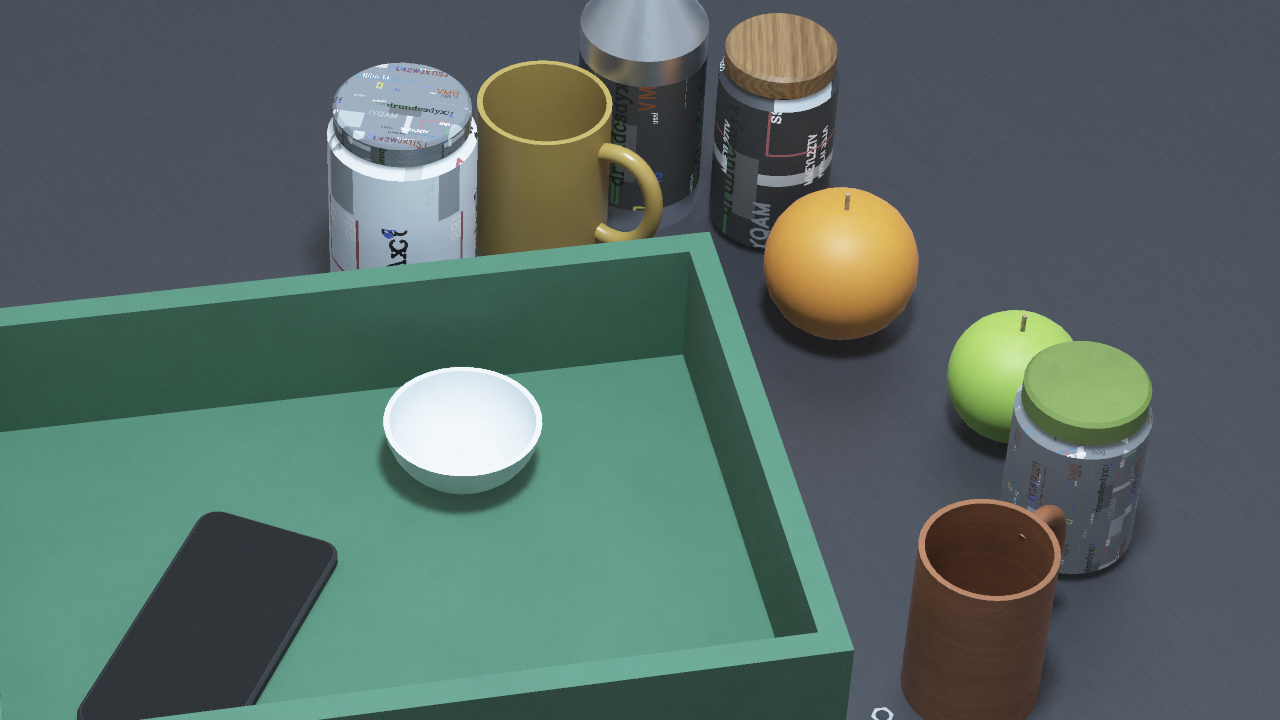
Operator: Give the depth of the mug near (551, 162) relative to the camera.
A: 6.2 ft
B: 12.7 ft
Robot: A
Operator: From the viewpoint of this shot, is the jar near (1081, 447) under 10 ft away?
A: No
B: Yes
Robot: B
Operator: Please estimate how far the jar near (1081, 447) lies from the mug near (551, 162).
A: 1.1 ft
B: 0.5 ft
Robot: A
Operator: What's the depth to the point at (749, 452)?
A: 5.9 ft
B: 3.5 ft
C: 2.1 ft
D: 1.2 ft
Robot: A
